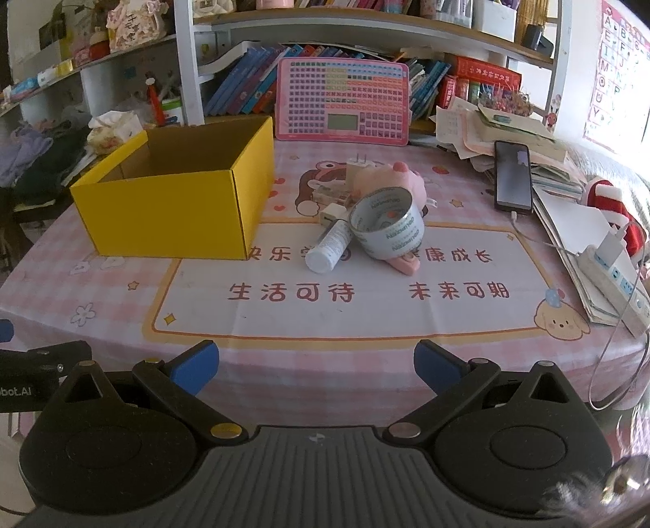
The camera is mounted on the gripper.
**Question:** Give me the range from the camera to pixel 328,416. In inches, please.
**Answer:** The camera is 10.8 in from pixel 328,416.

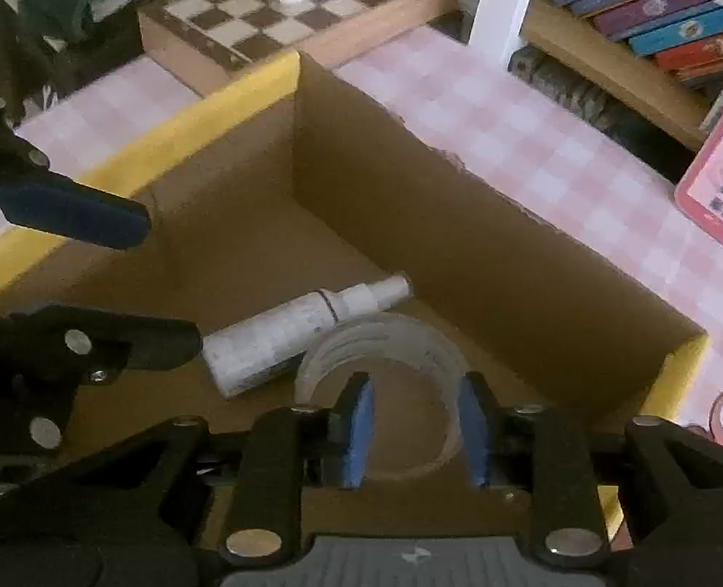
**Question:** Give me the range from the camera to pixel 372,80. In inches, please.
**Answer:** The camera is 17.0 in from pixel 372,80.

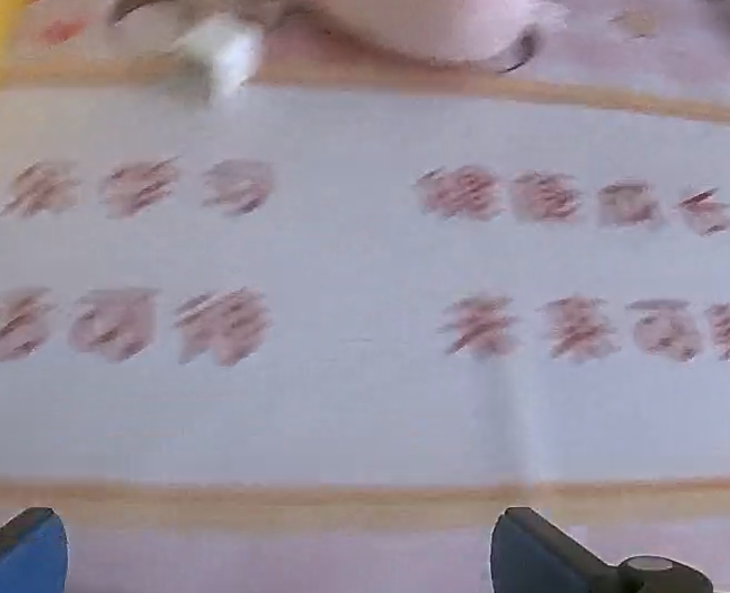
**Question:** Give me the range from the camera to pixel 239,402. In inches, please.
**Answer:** The camera is 10.1 in from pixel 239,402.

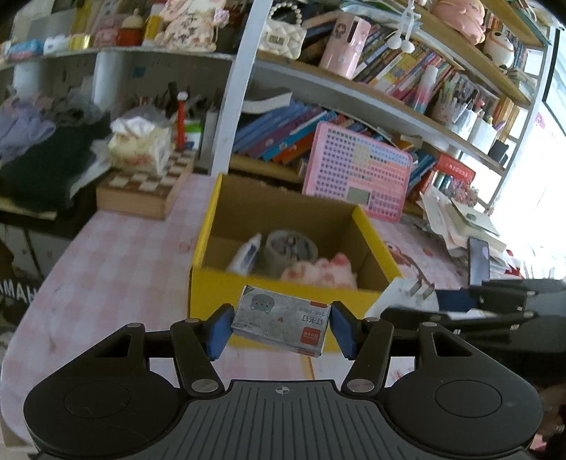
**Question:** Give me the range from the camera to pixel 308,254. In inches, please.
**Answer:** The camera is 16.5 in from pixel 308,254.

